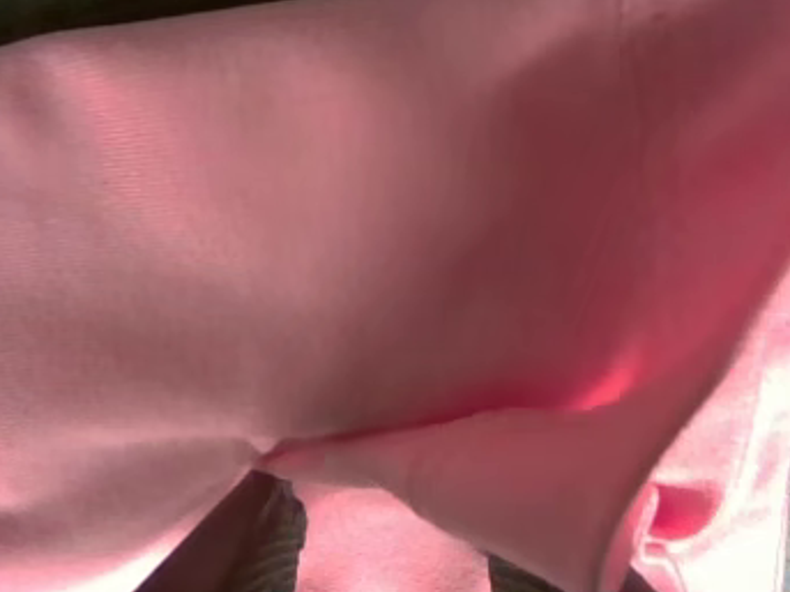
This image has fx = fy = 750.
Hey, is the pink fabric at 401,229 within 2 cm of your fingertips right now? Nope.
